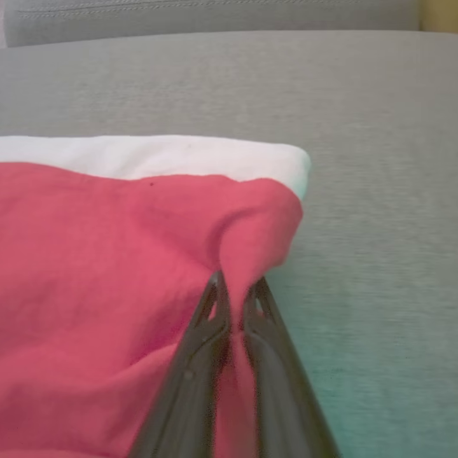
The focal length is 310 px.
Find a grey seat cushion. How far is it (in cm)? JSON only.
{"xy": [43, 21], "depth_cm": 37.8}
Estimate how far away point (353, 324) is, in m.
0.143
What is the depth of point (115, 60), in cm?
24.6
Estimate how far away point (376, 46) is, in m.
0.251
